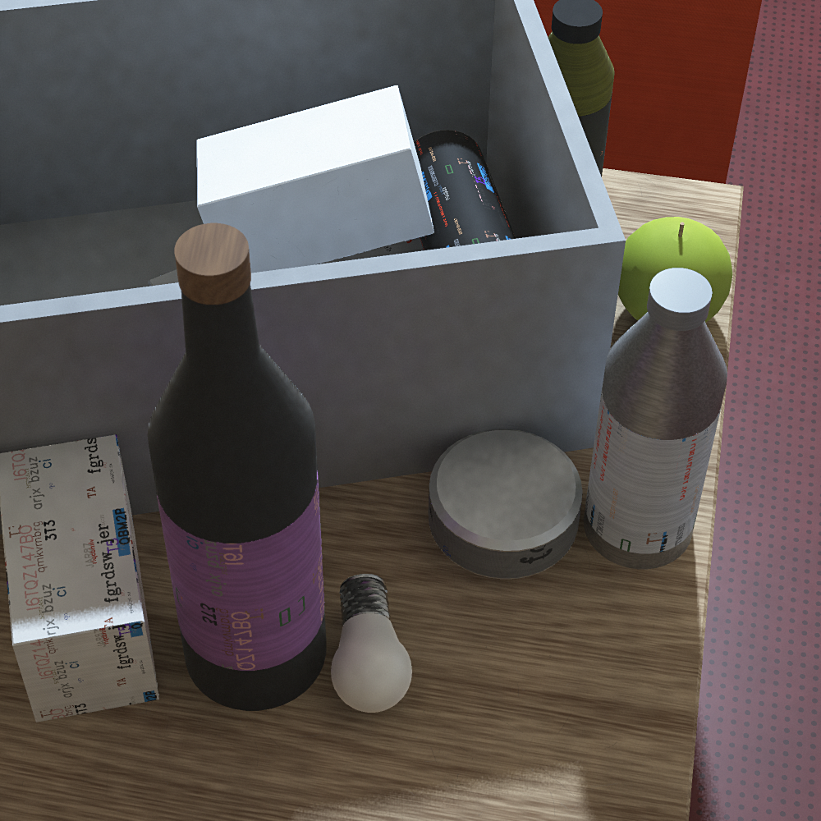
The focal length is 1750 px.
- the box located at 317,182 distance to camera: 96.0 centimeters
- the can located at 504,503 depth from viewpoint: 95.6 centimeters
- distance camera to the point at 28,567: 87.8 centimeters
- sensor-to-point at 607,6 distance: 148.7 centimeters
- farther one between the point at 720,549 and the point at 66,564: the point at 720,549
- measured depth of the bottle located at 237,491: 76.8 centimeters
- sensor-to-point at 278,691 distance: 90.3 centimeters
